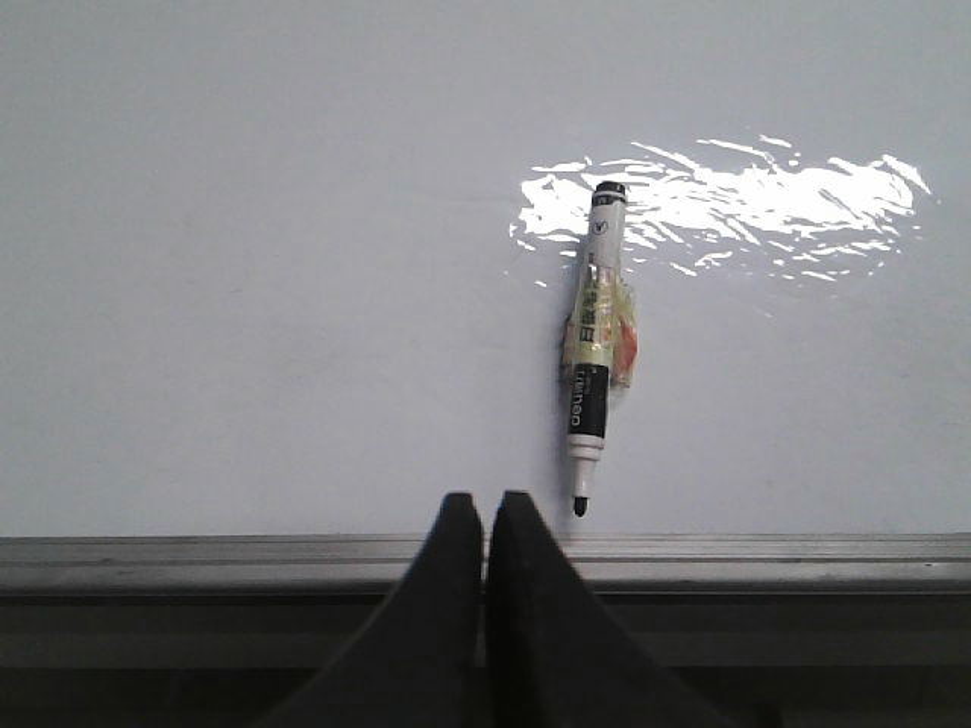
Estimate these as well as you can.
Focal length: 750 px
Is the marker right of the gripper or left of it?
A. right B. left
A.
